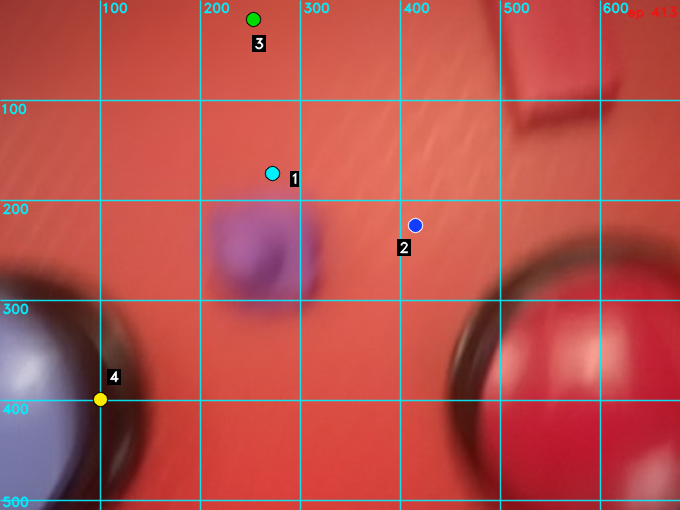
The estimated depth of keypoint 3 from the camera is 21.5cm.
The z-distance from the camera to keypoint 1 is 20.9cm.
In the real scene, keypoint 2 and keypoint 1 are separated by 4.7cm, point to point.
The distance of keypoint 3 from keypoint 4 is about 12.3cm.
